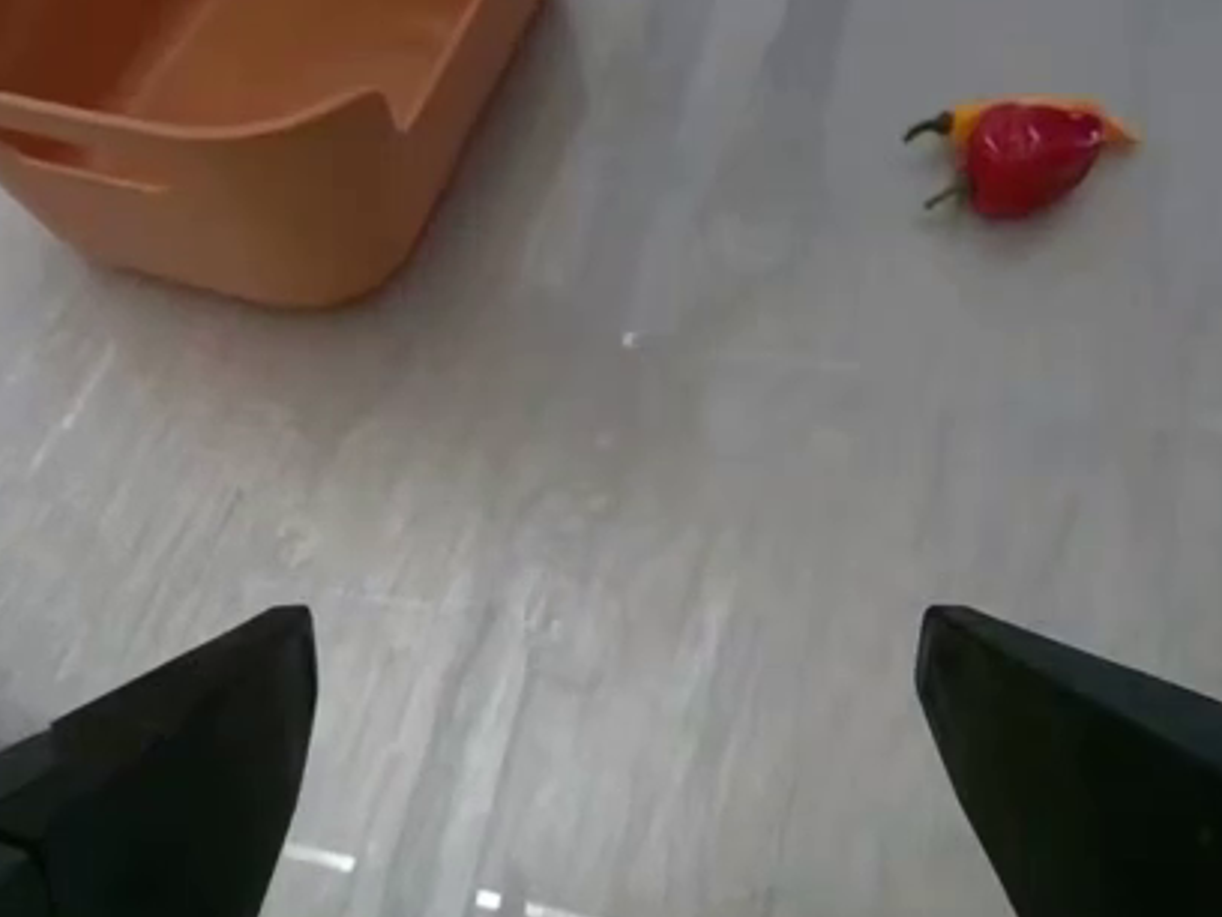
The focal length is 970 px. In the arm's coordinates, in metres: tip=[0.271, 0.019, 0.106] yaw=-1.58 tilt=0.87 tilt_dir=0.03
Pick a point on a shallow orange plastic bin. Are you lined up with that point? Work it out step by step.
Shallow orange plastic bin: pixel (214, 100)
Where the gripper would land if it went straight down: (610, 845)
Gap right in the image ≈ -0.120 m
Gap up in the image ≈ 0.232 m
Image right, in the arm's axes = (cos(yaw), sin(yaw)) = (cos(-1.58), sin(-1.58)) = (-0.009, -1.000)
Image up, in the arm's axes = (-sin(yaw), cos(yaw)) = (1.000, -0.009)
Move = gap right × image right + gap up × image up = -0.120 × (-0.009, -1.000) + 0.232 × (1.000, -0.009) = (0.233, 0.118) m
Goal = tip + move = (0.271, 0.019) + (0.233, 0.118) = (0.504, 0.137) m
Length of the move = √(0.233² + 0.118²) = 0.261 m
Lined up (within 0.02 m)? 0.261 ≥ 0.02, so no
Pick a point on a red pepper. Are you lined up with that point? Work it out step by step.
Red pepper: pixel (1034, 148)
Where the gripper would land if it went straight down: (610, 845)
Gap right in the image ≈ 0.119 m
Gap up in the image ≈ 0.170 m
Image right, in the arm's axes = (cos(yaw), sin(yaw)) = (cos(-1.58), sin(-1.58)) = (-0.009, -1.000)
Image up, in the arm's axes = (-sin(yaw), cos(yaw)) = (1.000, -0.009)
Move = gap right × image right + gap up × image up = 0.119 × (-0.009, -1.000) + 0.170 × (1.000, -0.009) = (0.169, -0.121) m
Goal = tip + move = (0.271, 0.019) + (0.169, -0.121) = (0.440, -0.102) m
Length of the move = √(0.169² + (-0.121)²) = 0.208 m
Lined up (within 0.02 m)? 0.208 ≥ 0.02, so no
